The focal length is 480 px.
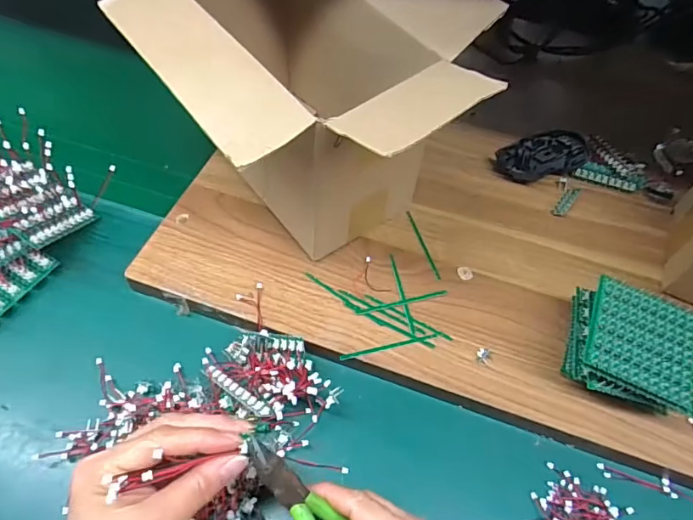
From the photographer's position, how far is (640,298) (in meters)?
0.383

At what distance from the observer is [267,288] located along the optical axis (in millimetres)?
445

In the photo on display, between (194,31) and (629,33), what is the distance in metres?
0.758

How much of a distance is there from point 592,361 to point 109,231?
0.463 m

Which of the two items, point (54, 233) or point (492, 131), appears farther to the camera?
point (492, 131)

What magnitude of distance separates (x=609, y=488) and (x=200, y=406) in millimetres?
333

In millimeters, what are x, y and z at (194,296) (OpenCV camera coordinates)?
(-137, 33, 441)

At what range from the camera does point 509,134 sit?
58.2 centimetres

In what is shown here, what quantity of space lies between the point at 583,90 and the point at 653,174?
0.175 m

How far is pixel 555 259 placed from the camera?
1.563 feet

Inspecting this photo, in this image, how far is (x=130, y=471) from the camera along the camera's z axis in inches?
10.19

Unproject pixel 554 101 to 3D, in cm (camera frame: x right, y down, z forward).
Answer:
(29.3, -22.2, 67.8)

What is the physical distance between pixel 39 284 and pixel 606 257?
548mm

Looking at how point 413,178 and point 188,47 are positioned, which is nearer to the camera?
point 188,47

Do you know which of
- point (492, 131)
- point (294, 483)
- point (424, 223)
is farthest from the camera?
point (492, 131)

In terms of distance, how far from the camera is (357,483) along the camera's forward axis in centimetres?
38.2

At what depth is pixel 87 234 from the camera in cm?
49.8

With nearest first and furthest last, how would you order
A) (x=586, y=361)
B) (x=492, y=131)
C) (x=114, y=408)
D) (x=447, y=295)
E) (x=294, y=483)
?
(x=294, y=483) < (x=586, y=361) < (x=114, y=408) < (x=447, y=295) < (x=492, y=131)

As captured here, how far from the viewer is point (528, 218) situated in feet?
1.656

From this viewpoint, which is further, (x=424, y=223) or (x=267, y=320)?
(x=424, y=223)

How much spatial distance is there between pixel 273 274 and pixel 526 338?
239 mm

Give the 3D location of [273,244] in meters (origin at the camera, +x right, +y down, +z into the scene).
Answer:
(-0.071, -0.015, 0.474)

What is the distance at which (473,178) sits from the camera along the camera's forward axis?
54.3 centimetres
